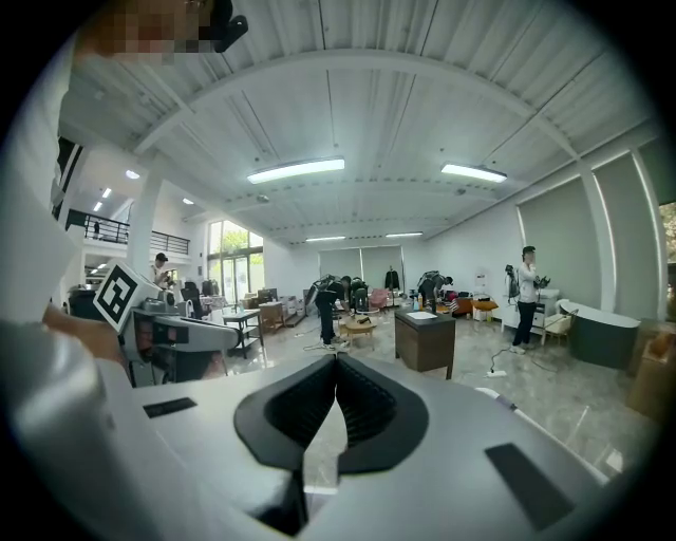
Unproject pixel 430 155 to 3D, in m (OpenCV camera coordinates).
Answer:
(1.355, -1.708, 1.821)

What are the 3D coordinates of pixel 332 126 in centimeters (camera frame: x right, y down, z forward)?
(-5.9, -161.3, 138.7)

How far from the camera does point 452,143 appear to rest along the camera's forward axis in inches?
59.27

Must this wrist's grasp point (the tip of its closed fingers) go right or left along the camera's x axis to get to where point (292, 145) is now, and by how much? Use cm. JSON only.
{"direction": "left", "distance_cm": 54.9}

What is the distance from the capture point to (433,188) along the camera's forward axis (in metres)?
2.54

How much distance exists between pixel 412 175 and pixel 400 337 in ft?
8.65

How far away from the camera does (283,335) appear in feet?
12.37

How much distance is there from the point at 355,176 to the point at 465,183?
222.4 centimetres

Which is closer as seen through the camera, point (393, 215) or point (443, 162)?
point (443, 162)

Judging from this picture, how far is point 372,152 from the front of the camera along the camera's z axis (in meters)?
1.84

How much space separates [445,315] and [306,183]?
9.463ft

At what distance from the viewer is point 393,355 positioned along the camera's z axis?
2381 millimetres

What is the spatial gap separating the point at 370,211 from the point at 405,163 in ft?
6.07

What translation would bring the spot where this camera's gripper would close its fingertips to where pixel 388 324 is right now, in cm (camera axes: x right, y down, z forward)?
(139.7, 138.5, 404.4)

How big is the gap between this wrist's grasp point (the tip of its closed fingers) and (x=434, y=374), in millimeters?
2347

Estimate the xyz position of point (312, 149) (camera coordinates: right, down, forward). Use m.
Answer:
(-0.325, -1.572, 1.721)

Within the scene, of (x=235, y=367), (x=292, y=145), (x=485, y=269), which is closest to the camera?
(x=292, y=145)

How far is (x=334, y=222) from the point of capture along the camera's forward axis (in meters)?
4.46

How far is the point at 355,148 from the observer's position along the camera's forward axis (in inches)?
69.29

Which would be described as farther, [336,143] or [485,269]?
[485,269]

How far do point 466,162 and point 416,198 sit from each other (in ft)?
4.58

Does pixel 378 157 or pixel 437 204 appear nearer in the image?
pixel 378 157

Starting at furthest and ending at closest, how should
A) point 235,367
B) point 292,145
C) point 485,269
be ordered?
point 485,269 > point 235,367 > point 292,145

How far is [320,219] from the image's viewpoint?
417.7 cm

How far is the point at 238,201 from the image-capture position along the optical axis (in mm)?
2650

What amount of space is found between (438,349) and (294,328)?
12.659 feet

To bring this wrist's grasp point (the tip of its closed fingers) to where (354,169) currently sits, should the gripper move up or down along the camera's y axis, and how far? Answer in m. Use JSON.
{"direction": "up", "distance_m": 1.648}
